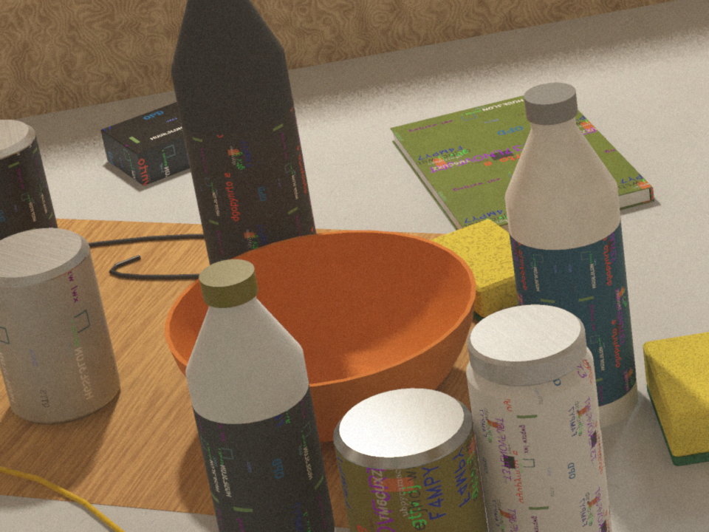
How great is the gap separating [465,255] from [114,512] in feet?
1.03

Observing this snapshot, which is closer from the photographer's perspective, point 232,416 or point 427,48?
point 232,416

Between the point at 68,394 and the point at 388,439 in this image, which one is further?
the point at 68,394

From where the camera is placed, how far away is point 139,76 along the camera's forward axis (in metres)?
1.85

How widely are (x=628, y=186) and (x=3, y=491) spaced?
0.51m

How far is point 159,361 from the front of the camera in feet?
4.72

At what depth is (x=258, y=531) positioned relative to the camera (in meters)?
1.17

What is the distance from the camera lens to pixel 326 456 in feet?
4.28

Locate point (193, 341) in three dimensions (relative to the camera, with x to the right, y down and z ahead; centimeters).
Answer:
(-10.3, 4.8, 135.7)

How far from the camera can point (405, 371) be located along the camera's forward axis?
1.25m

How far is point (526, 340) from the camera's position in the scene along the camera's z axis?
3.588ft

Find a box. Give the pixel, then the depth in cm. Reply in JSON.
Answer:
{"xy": [148, 145], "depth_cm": 168.9}

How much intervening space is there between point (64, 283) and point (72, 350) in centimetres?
4.7

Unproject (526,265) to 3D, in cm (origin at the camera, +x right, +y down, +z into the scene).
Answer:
(10.1, 0.0, 124.9)

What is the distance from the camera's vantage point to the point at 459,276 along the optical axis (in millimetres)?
1349

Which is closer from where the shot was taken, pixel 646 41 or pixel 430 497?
pixel 430 497

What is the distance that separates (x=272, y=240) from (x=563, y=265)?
25.5cm

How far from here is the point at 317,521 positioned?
118.5cm
